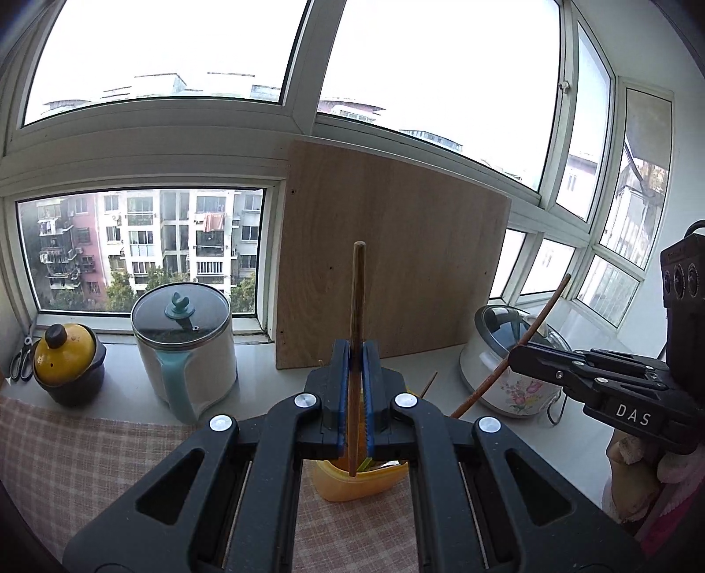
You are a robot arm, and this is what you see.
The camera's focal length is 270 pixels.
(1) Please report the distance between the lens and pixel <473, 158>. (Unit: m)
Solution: 0.63
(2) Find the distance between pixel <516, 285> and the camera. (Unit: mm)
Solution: 922
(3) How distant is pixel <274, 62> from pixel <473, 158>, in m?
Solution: 0.55
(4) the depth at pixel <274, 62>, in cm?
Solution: 33
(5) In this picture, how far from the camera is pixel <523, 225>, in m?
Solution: 0.75
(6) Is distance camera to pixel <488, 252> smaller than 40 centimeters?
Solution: Nope.
